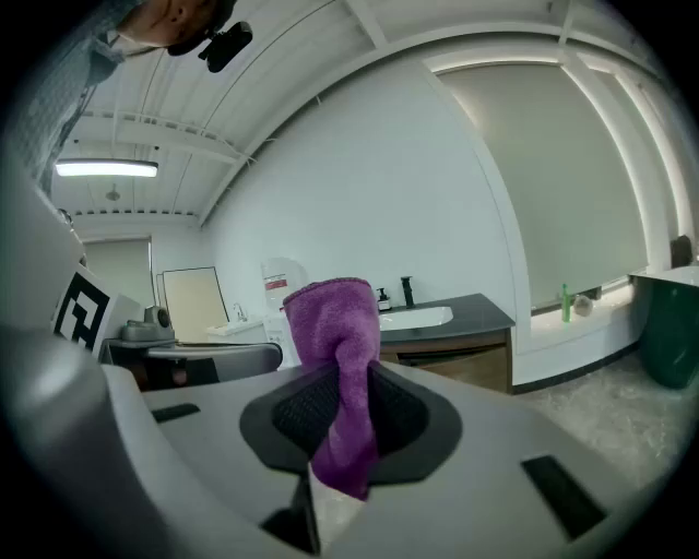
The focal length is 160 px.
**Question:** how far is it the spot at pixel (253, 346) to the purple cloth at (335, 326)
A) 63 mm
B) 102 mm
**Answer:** A

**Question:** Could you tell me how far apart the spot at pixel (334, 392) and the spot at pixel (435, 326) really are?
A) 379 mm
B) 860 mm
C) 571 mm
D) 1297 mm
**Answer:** C

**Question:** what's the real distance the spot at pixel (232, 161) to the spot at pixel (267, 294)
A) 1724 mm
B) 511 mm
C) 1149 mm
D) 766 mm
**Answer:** A

